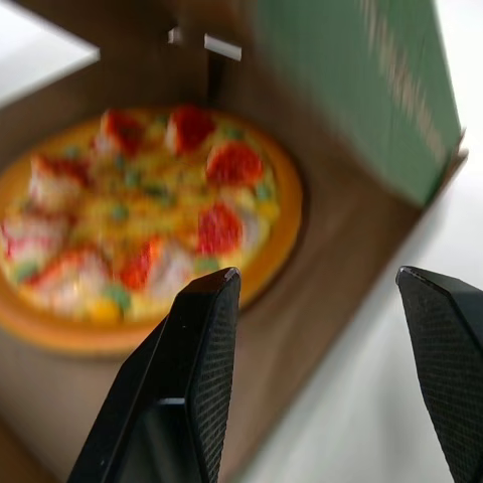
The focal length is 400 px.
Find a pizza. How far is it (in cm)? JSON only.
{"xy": [145, 200], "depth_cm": 20.3}
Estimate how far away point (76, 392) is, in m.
0.16
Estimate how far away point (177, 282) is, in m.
0.17
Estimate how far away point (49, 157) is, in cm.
21.5
